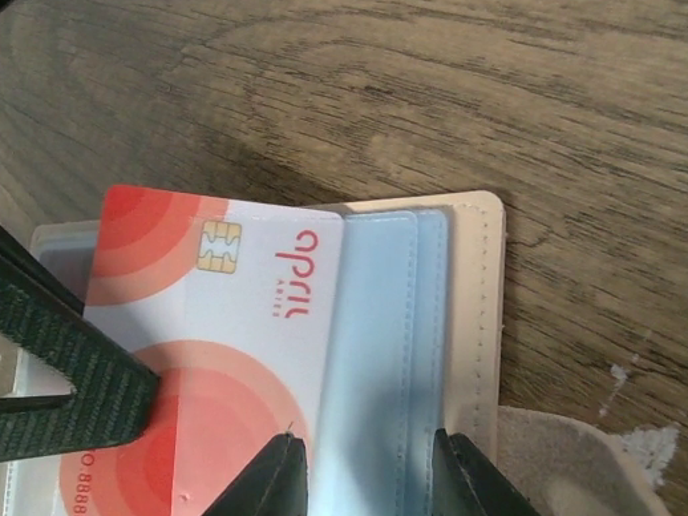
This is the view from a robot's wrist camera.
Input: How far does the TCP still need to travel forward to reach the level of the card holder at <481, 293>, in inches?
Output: 0.8 in
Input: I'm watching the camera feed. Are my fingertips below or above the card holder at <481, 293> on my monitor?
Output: Below
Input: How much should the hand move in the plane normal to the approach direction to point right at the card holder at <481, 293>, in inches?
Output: Right by 0.9 in, up by 1.0 in
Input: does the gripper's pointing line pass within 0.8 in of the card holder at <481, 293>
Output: Nope
